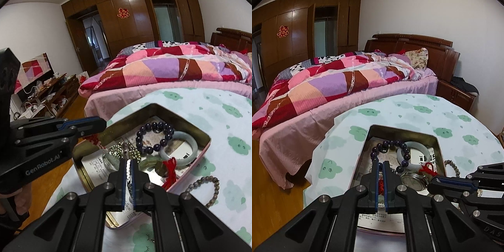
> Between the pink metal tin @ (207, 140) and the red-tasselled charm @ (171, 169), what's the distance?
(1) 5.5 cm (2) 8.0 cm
(2)
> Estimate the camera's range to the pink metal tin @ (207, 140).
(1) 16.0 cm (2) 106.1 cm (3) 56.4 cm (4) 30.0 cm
(1)
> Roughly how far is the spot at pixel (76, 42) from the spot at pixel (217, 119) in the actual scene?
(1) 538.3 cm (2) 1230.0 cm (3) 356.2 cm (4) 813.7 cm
(3)
